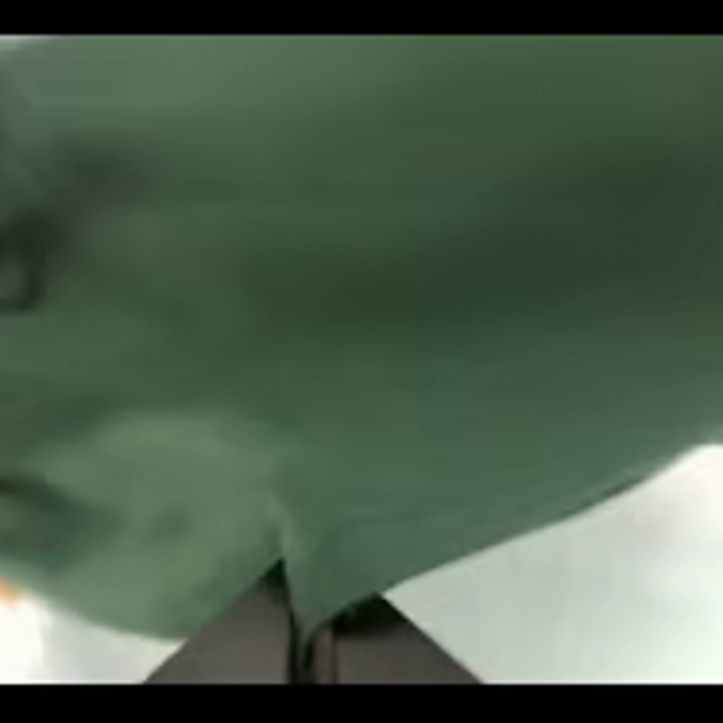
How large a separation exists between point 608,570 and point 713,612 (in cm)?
3.8

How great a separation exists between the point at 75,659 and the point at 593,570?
363mm

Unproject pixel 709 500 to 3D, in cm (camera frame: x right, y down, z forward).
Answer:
(12.2, 4.9, 31.9)

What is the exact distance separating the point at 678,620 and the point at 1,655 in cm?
47.4

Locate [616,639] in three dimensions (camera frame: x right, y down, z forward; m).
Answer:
(0.099, 0.108, 0.347)

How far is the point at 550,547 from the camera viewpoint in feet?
1.180

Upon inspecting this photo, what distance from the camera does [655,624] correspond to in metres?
0.337

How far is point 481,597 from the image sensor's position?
0.379 meters

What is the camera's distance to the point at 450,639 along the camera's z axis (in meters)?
0.389

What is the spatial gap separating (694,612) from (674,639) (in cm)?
1.4

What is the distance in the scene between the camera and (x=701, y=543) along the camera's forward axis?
323mm

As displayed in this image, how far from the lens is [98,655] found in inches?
21.36

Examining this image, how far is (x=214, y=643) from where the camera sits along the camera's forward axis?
0.476 feet

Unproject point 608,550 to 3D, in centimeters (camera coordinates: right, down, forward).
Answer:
(9.5, 7.3, 34.5)

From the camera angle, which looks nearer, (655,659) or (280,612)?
(280,612)

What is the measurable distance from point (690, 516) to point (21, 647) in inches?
18.25

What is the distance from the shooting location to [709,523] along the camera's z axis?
32.0cm

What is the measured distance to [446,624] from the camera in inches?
15.34

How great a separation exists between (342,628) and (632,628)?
0.732ft
